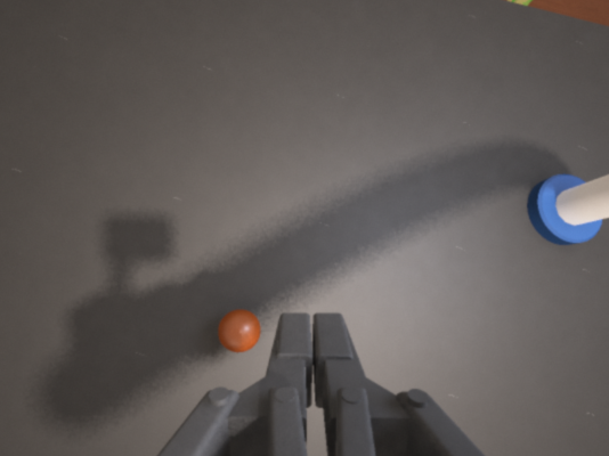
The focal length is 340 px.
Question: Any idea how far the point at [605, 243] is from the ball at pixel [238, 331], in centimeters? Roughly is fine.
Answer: 48 cm

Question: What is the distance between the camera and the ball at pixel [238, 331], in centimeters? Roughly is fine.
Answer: 32 cm

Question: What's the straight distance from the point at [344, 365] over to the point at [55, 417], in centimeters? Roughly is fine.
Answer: 37 cm

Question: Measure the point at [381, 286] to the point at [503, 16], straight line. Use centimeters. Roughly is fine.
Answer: 44 cm

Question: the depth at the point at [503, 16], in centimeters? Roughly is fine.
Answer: 51 cm

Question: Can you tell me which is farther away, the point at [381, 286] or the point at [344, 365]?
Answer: The point at [381, 286]

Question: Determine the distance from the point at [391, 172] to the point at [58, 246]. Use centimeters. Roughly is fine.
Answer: 39 cm

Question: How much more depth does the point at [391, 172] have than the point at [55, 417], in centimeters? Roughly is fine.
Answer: 11 cm

